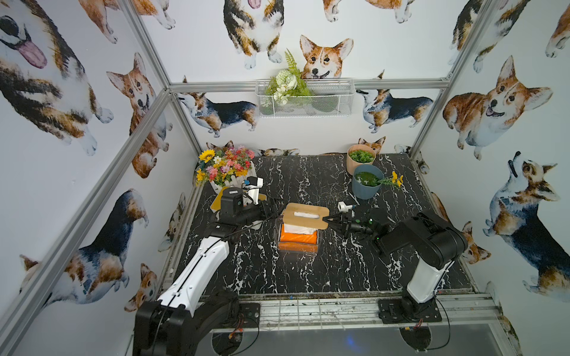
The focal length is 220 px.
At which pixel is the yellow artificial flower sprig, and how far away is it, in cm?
(392, 180), 93.5 cm
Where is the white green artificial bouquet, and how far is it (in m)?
(286, 83), 0.801 m
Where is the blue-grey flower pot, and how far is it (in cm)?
(365, 183), 103.1 cm
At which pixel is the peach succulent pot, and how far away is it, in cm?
(356, 155), 106.9 cm
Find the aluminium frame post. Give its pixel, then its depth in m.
(449, 83), 0.935 m
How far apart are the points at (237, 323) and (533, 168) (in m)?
1.021
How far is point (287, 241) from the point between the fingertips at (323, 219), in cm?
16.3
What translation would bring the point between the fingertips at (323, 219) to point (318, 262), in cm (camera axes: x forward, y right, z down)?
3.9, -1.5, 17.7
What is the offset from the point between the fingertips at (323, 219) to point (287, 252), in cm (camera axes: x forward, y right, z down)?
6.3, -13.6, 14.5
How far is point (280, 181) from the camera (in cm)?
112.9
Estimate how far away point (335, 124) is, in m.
1.128
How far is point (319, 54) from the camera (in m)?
0.876
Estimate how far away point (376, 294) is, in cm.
81.2
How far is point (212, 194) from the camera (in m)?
1.087
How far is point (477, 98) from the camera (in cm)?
83.8
